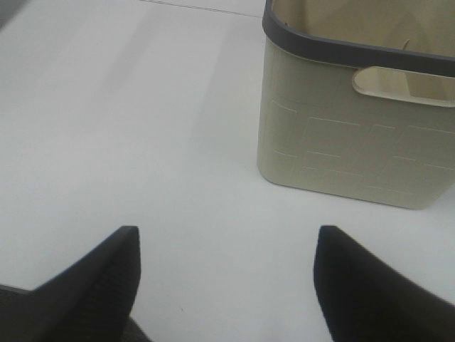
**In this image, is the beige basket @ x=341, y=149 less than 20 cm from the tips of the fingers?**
no

